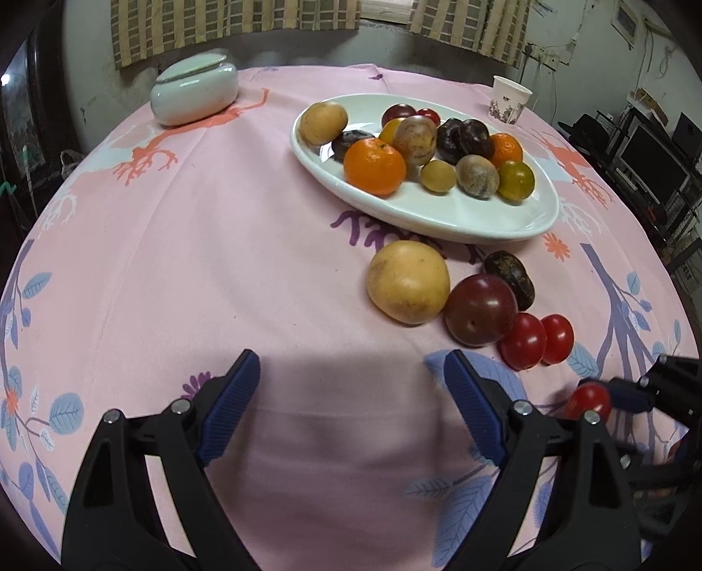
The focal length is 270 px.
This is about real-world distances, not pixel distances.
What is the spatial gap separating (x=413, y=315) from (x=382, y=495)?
9.0 cm

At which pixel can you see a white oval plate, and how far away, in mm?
[504, 215], 200 mm

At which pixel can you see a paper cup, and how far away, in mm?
[508,99], 314 mm

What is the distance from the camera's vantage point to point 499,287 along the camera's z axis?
123 millimetres

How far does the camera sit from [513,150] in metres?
0.21

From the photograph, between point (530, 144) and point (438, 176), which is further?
point (530, 144)

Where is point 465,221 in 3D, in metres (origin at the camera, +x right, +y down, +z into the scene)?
(0.087, -0.044, 0.189)

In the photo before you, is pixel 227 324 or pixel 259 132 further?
pixel 259 132

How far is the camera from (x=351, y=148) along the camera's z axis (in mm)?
173

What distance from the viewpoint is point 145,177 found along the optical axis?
19.7 cm

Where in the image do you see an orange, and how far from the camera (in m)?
(375, 164), 0.168 m

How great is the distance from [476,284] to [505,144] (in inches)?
7.18

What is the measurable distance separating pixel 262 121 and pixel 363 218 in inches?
7.85

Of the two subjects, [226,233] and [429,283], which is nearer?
[429,283]

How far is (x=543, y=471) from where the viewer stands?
3.71 inches

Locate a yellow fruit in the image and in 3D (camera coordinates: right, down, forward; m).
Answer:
(409,281), at (0.028, 0.001, 0.127)

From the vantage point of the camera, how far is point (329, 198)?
0.19 metres

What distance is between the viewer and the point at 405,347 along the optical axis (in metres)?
0.14

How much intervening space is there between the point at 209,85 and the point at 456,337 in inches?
15.41

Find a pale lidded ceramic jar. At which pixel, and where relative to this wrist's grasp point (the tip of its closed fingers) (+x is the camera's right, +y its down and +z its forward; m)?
[195, 89], offset (-0.201, -0.280, 0.111)

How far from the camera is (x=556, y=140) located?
1.213ft

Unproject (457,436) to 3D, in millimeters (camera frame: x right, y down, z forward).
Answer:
(53, 79, 111)

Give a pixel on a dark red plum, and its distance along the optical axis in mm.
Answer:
(480,309), 120 mm
